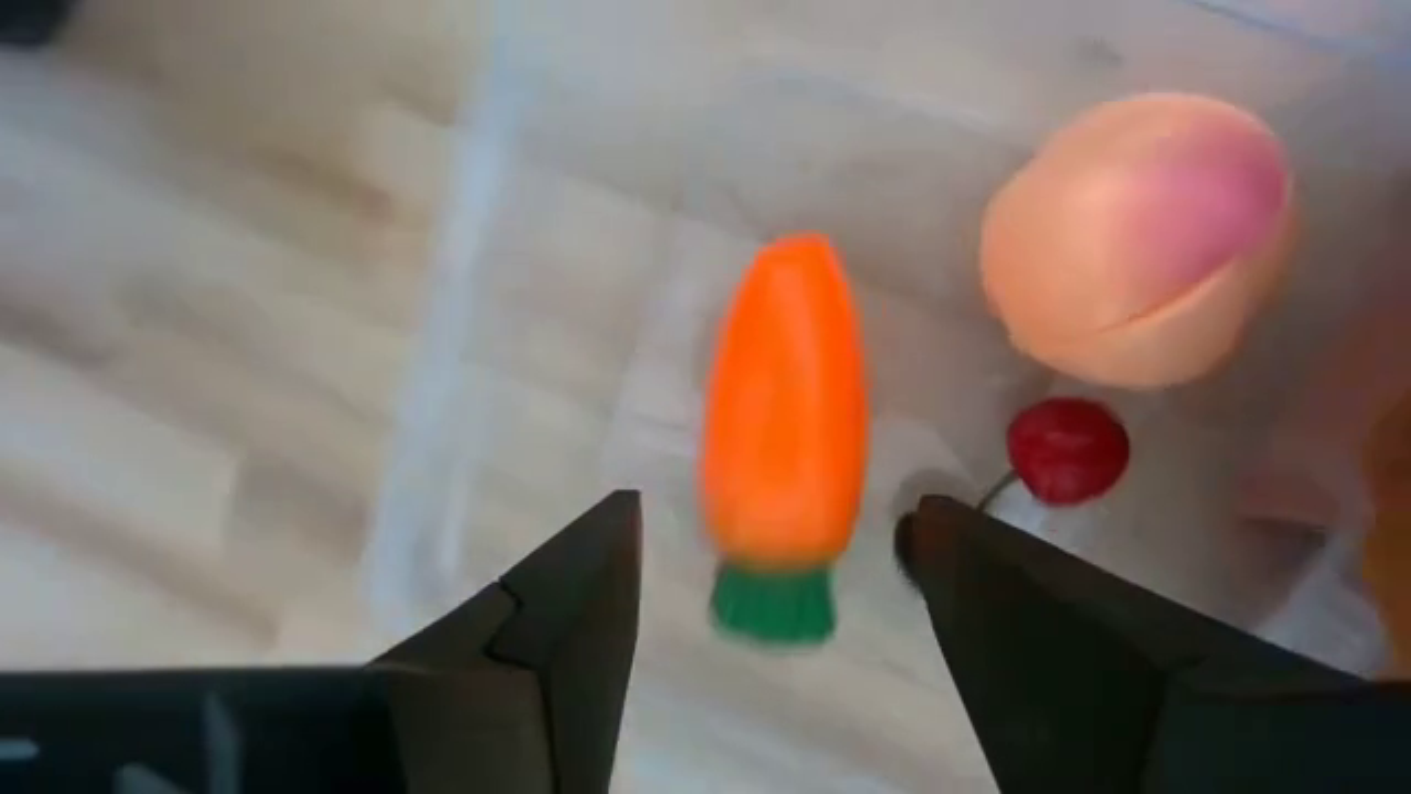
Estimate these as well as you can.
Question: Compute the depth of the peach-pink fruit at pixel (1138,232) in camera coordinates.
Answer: Roughly 0.127 m

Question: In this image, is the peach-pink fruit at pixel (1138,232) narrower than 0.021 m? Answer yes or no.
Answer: No

